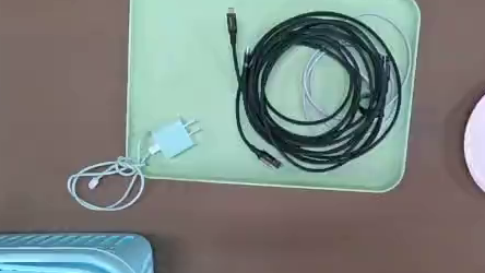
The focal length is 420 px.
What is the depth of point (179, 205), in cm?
58.5
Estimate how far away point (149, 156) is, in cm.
57.4
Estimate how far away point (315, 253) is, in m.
0.59
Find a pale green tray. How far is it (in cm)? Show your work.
Location: (181, 78)
Opposite edges: (129, 74), (412, 93)
Size in the image = sqrt((412 - 129)^2 + (93 - 74)^2) = 284 px
Actual size: about 37.7 cm
Depth = focal length * actual size / size in the image = 420 * 37.7 / 284 = 55.8 cm
